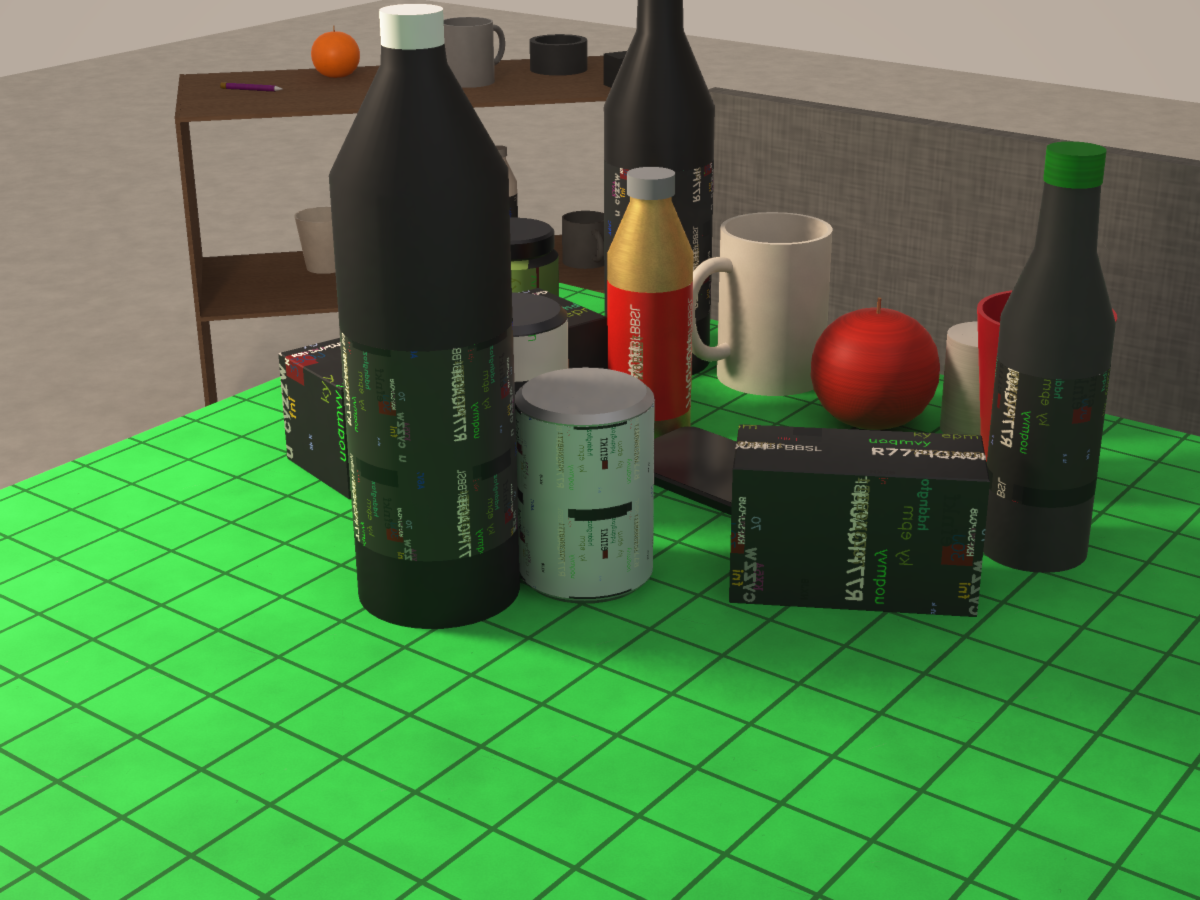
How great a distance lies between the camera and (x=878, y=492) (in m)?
0.892

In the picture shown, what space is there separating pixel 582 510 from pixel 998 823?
27.0 cm

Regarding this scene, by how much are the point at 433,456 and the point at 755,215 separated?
435mm

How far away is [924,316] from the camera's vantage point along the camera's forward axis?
153.8 centimetres

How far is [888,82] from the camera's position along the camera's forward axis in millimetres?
5602

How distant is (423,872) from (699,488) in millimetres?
379

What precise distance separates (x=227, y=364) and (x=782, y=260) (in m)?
2.332

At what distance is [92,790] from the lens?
77.6 centimetres

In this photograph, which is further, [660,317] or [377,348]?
[660,317]

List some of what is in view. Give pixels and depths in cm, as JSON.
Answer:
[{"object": "bottle", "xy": [1052, 378], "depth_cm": 91.3}]

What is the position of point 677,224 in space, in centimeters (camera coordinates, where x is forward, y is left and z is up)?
(108.5, -4.9, 14.1)

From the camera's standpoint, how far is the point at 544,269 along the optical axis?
48.21 inches

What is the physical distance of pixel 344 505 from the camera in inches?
41.02

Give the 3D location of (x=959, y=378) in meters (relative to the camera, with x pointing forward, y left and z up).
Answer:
(1.110, -0.230, 0.046)

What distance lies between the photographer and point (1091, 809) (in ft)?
2.491

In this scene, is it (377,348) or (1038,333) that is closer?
(377,348)

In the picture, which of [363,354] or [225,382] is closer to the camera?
[363,354]

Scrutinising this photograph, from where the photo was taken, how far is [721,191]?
1.626m
